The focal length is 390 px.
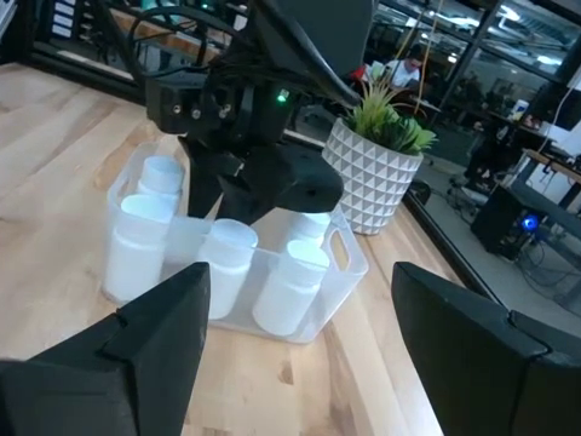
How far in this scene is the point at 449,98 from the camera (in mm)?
4325

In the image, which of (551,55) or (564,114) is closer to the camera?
(564,114)

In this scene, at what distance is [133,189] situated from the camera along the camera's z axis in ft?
1.07

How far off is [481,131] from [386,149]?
372.2cm

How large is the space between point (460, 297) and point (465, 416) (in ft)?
0.08

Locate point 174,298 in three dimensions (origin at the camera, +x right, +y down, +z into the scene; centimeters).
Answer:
(-2.4, 1.6, 8.0)

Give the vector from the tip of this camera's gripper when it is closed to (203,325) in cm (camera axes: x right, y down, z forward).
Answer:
(-2.7, 0.8, -1.2)

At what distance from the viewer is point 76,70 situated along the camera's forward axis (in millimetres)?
657

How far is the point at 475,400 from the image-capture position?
0.255ft

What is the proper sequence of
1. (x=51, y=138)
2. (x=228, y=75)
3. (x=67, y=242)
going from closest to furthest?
(x=228, y=75) < (x=67, y=242) < (x=51, y=138)

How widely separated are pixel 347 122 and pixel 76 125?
14.49 inches

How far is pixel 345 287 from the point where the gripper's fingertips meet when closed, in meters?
0.19

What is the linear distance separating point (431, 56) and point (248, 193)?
178.87 inches

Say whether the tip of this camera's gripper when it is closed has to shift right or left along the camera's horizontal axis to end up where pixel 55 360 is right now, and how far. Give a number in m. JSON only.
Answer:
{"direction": "left", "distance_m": 0.039}

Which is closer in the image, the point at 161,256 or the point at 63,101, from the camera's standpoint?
the point at 161,256

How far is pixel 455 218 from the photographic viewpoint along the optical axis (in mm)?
3664

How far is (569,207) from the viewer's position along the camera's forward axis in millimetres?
3377

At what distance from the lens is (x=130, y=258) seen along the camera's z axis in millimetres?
264

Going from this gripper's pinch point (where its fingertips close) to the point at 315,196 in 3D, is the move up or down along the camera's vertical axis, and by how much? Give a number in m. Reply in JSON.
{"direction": "up", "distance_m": 0.032}

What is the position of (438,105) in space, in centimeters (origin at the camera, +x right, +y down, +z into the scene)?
(158.8, -120.3, 429.4)

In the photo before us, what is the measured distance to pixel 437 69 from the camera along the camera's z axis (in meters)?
4.27

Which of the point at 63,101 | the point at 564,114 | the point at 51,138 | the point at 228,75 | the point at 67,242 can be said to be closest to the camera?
the point at 228,75

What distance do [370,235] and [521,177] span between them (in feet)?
11.68

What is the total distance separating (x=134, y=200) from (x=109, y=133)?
12.30 inches

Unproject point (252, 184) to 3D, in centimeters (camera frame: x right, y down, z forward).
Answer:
(-2.6, -2.2, 26.3)

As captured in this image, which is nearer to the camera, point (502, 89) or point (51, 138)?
point (51, 138)

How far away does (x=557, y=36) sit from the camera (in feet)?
14.04
